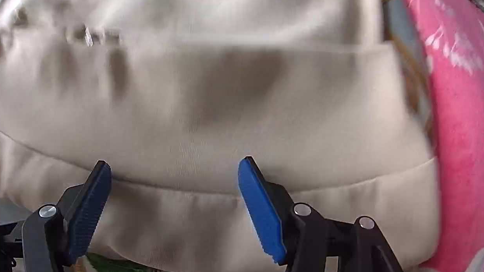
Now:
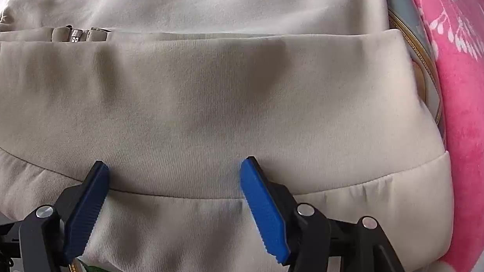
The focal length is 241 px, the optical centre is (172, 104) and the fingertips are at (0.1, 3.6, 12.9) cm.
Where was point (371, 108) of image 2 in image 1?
[362, 115]
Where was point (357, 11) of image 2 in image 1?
[353, 26]
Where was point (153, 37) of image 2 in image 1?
[160, 42]
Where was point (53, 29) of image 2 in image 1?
[67, 28]
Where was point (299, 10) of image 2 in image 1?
[298, 22]
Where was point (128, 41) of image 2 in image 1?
[138, 45]
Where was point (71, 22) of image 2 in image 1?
[84, 23]
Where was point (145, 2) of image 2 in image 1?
[154, 8]
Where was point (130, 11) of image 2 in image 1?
[140, 17]
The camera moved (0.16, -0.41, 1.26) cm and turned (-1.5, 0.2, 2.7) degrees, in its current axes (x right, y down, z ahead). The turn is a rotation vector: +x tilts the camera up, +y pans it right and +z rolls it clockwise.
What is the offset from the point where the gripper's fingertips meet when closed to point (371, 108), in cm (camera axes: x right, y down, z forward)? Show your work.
In image 1: (362, 115)
Lens distortion: too large to triangulate
Depth by eye ≈ 10.3 cm
Right of the camera ≈ 11.4 cm
Down from the camera ≈ 0.2 cm
From the fingertips = (right, down, depth) - fingertips = (11.4, 0.2, 10.3) - (0.1, 3.6, 12.9) = (11.3, -3.4, -2.6) cm
Between the fingers? no
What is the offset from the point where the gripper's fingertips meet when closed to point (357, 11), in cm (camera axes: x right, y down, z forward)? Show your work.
In image 1: (353, 26)
Lens distortion: too large to triangulate
Depth by eye ≈ 13.6 cm
Right of the camera ≈ 14.4 cm
Down from the camera ≈ -7.3 cm
From the fingertips = (right, down, depth) - fingertips = (14.4, -7.3, 13.6) - (0.1, 3.6, 12.9) = (14.3, -10.9, 0.7) cm
Between the fingers? no
